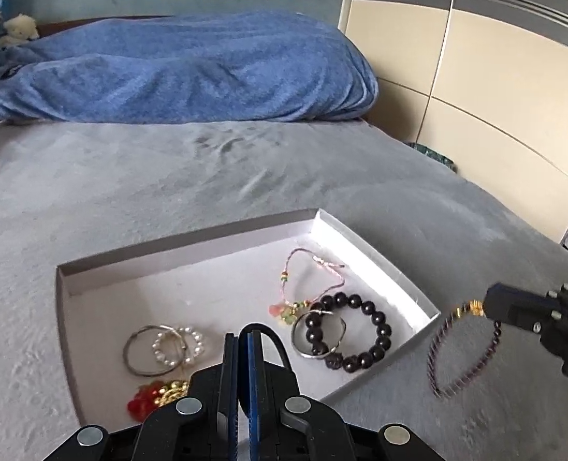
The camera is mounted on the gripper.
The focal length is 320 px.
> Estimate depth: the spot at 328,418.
0.068 metres
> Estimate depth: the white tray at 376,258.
0.325 metres
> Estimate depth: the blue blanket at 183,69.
0.799 metres
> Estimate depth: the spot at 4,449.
0.107 metres
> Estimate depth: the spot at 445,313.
0.320 metres
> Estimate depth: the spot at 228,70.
0.885 metres
